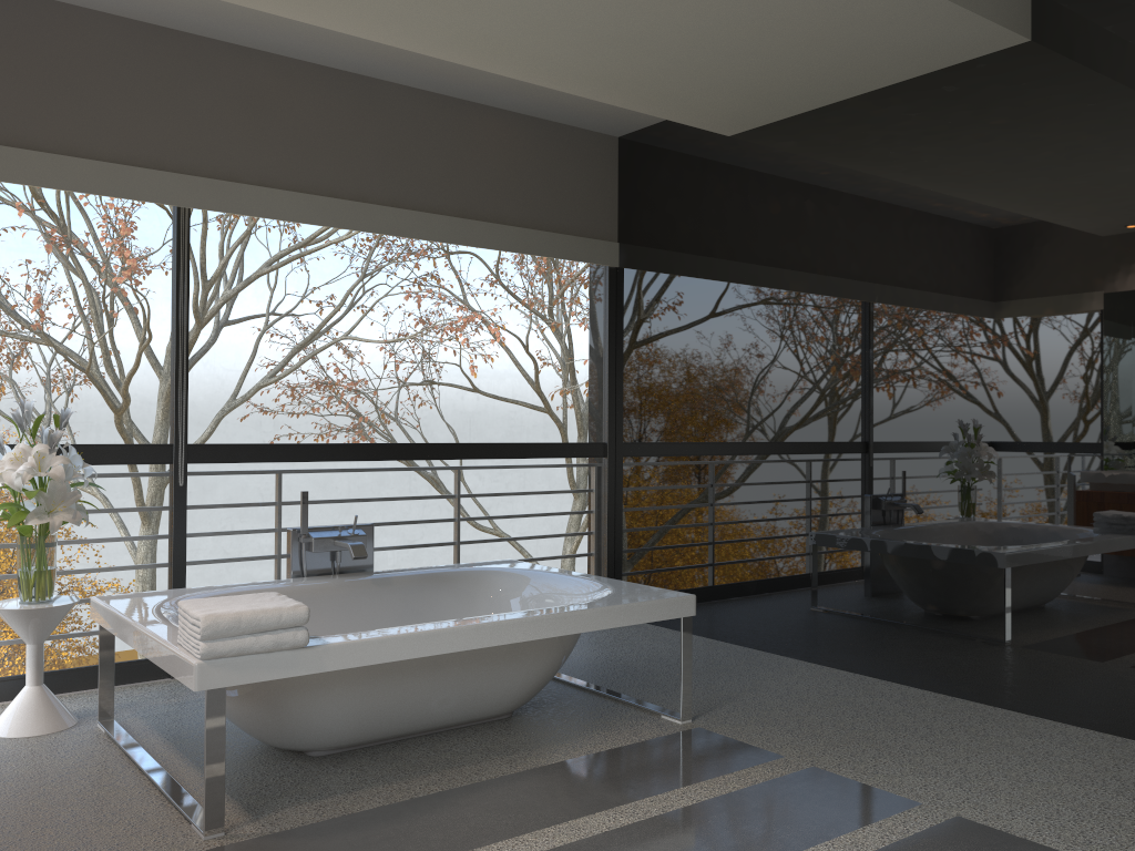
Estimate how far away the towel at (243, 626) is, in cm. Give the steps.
Edges: (178, 628), (309, 617)
True span ≈ 39.6 cm
Span in pixels = √((309 - 178)² + (628 - 617)²) = 131 px
Focal length ≈ 980 px
Distance = focal length × true span / span in pixels = 980 × 39.6 / 131 = 296.2 cm
